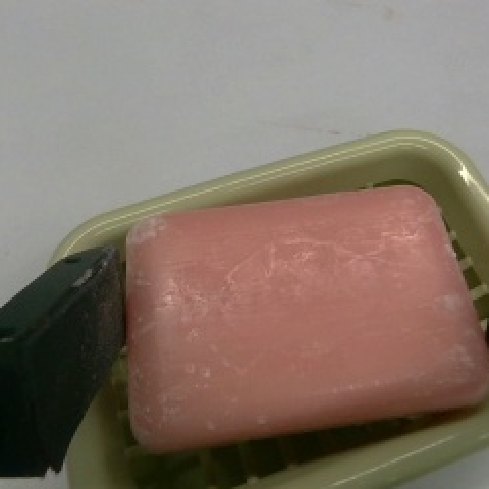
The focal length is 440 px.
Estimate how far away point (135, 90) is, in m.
0.179
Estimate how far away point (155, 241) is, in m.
0.099
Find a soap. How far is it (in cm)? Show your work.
Position in the image: (302, 320)
Edges: (129, 338), (467, 290)
Span in the image = √((467 - 129)² + (338 - 290)²) = 341 px
Physical span ≈ 7.3 cm
Depth = focal length · physical span / span in the image = 440 · 7.3 / 341 = 9.4 cm
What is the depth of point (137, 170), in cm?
16.3
